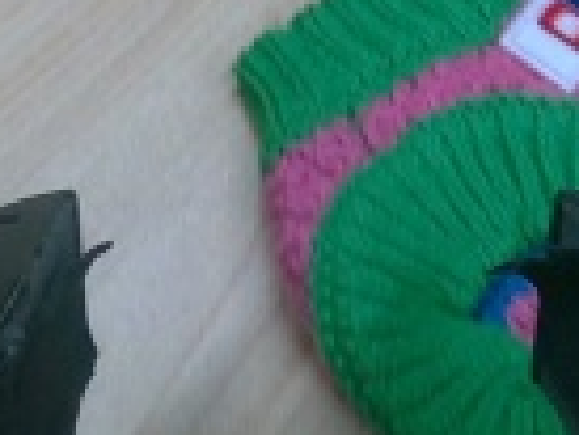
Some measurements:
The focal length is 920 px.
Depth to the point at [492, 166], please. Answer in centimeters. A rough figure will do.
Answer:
14 cm.
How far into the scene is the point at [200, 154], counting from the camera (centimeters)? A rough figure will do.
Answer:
15 cm.
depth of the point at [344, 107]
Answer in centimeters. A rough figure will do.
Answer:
15 cm.
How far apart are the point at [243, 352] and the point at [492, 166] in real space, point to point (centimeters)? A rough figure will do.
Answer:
5 cm.
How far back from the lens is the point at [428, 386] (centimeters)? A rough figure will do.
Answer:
13 cm.
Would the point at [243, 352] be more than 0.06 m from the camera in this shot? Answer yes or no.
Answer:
Yes.
